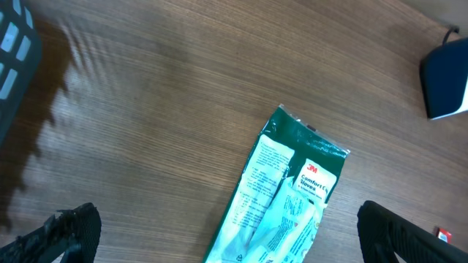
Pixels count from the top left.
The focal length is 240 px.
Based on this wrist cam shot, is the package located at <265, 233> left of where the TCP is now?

No

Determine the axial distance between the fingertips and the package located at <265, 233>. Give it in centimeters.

13.1 centimetres

